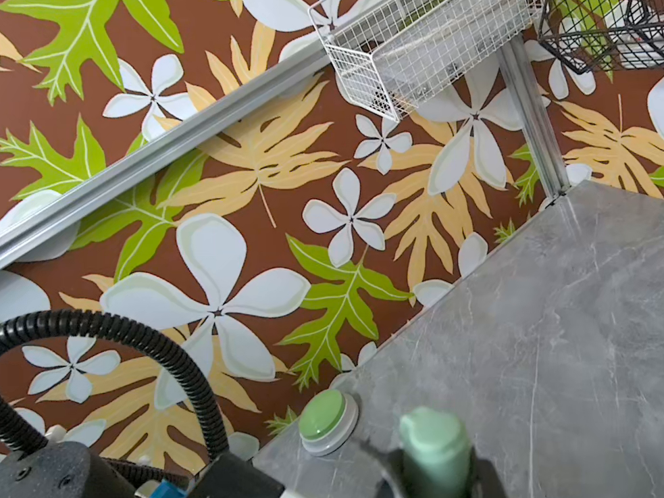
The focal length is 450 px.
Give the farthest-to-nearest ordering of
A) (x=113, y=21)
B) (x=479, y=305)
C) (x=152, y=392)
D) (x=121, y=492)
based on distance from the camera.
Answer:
(x=152, y=392), (x=479, y=305), (x=113, y=21), (x=121, y=492)

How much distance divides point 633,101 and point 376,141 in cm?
38.1

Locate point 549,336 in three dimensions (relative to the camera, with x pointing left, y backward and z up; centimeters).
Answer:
(-28.4, -55.4, -10.8)

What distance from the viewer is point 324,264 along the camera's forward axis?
746 mm

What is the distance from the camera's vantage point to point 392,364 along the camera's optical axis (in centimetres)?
70.0

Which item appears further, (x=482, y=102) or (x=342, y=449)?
(x=482, y=102)

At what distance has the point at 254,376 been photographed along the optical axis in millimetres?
765

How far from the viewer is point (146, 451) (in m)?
0.749

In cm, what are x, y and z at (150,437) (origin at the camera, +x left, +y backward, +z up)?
(24.9, -74.5, -25.2)

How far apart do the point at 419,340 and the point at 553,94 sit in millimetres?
445

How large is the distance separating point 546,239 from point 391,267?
264mm

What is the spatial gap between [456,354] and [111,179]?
0.486 m

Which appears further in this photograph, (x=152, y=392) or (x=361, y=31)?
(x=152, y=392)

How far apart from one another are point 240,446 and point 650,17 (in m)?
0.814

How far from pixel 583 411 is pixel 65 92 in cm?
67.4

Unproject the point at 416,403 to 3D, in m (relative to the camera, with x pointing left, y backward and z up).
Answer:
(-0.118, -0.615, -0.194)

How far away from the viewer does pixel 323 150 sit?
0.694m

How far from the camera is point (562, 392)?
1.592 ft

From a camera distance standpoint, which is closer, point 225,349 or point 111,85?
point 111,85

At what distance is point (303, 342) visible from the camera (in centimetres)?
77.3

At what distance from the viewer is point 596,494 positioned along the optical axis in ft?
1.283

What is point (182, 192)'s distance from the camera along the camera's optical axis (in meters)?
0.660

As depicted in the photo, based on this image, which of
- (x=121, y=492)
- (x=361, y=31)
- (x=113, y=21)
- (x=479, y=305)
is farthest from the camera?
(x=479, y=305)
